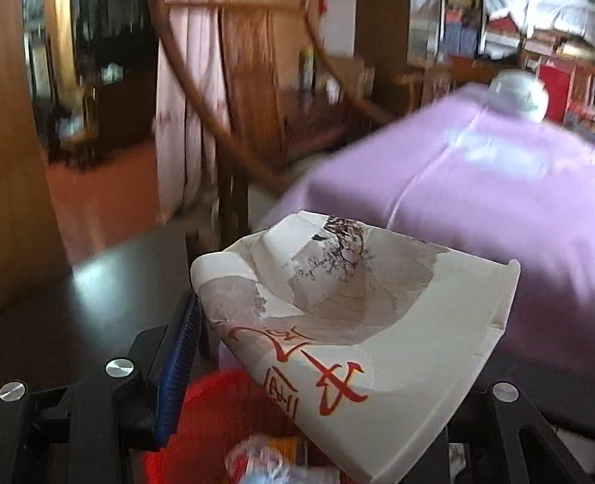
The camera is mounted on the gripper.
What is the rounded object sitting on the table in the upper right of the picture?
It is a pale, rounded pot or jar.

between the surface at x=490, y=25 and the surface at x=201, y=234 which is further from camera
The surface at x=490, y=25

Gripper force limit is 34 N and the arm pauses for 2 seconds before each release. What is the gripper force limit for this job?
The gripper force limit is 34 N.

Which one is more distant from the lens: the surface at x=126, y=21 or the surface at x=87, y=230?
The surface at x=126, y=21

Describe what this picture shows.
A black gripper holds a crushed white paper cup with red writing above a red bin, in a room with wooden furniture and a table covered by a purple cloth.

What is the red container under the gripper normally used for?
Holding trash.

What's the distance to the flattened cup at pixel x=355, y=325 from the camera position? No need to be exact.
0.1 m

